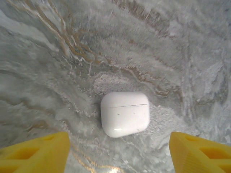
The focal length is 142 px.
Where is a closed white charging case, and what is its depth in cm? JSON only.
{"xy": [125, 113], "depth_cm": 13.7}
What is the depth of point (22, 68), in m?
0.110
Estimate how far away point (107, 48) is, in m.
0.160
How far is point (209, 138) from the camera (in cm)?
28.1
